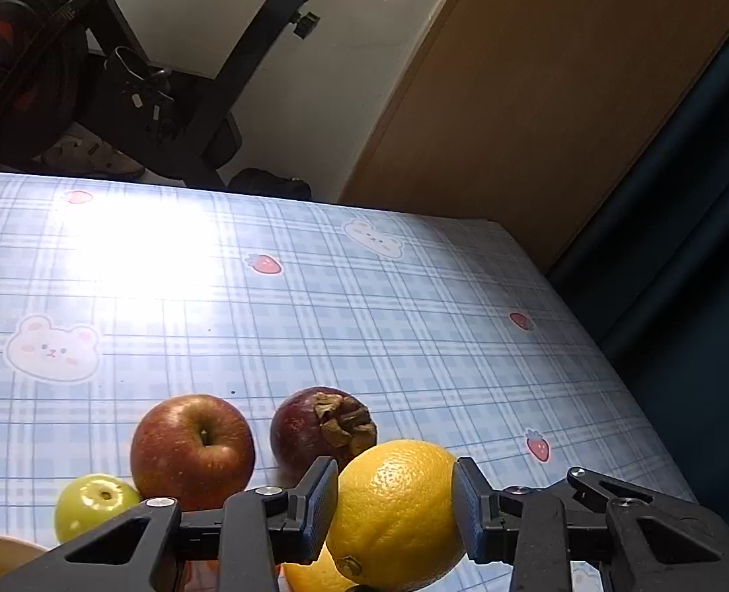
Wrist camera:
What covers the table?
A blue and white checked tablecloth
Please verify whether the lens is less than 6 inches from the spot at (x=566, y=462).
No
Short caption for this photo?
Robot gripper holding a lemon
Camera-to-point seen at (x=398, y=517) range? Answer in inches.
Around 5.1 inches
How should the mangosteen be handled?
Grip gently around its sides
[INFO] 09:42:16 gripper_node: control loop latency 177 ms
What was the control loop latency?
177 ms
